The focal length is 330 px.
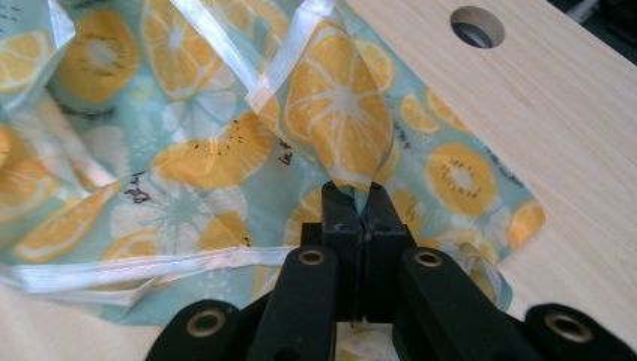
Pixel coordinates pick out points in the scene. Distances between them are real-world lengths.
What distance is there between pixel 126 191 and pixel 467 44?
0.914 ft

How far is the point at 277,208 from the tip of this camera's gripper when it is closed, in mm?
84

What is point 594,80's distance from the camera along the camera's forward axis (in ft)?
0.881

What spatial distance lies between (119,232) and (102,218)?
12 millimetres

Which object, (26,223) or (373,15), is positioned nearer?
(26,223)

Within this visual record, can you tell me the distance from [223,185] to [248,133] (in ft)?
0.115

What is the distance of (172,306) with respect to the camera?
172mm

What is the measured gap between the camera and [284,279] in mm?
64

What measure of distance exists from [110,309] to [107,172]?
3.06 inches

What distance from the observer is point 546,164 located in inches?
9.22

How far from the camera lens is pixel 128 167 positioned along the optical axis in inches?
7.79

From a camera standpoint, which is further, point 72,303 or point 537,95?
point 537,95

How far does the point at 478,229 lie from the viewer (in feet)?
0.672

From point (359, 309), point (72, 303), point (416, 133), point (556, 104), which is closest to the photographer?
point (359, 309)

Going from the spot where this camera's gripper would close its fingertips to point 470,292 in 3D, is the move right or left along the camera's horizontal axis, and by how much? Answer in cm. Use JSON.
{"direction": "right", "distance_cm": 1.9}

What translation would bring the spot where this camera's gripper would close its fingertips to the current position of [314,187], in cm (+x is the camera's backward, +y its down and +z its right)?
(-7.8, -0.3, -1.1)

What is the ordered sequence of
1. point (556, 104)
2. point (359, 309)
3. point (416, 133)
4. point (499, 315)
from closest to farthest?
point (499, 315) → point (359, 309) → point (416, 133) → point (556, 104)

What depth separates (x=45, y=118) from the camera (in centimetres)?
17.9

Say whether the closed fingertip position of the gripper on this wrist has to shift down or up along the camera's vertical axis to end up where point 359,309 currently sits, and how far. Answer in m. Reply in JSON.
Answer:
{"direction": "down", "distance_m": 0.026}

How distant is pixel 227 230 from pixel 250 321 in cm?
12.8

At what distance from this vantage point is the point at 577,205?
0.224 metres

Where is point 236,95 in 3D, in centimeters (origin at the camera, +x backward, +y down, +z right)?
(-20.7, -5.4, -5.2)

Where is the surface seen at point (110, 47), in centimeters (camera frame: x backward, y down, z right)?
(-20.8, -8.5, -13.4)

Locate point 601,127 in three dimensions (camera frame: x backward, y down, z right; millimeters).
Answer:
(-251, -41, 219)

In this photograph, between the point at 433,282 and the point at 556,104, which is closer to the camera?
the point at 433,282

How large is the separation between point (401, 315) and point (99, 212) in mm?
176

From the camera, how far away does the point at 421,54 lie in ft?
0.867
